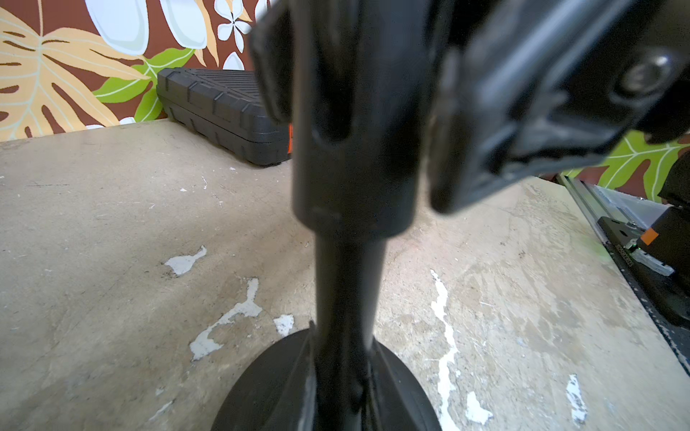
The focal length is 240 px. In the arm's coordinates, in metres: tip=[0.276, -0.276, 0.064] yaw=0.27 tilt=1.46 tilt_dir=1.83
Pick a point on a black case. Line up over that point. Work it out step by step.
Black case: pixel (212, 101)
Going straight down, the gripper lands at: (326, 417)
Error right in the picture ≈ -0.184 m
Error up in the picture ≈ 0.304 m
Picture right, in the arm's axes = (cos(yaw), sin(yaw)) = (cos(0.27), sin(0.27)) = (0.964, 0.267)
Picture up, in the arm's axes = (-sin(yaw), cos(yaw)) = (-0.267, 0.964)
Move = error right · picture right + error up · picture up = -0.184 · (0.964, 0.267) + 0.304 · (-0.267, 0.964) = (-0.259, 0.244) m
Goal = tip + move = (0.276, -0.276) + (-0.259, 0.244) = (0.017, -0.032) m
Length of the move = √((-0.259)² + 0.244²) = 0.356 m
Already lined up (within 0.02 m)? 0.356 ≥ 0.02, so no
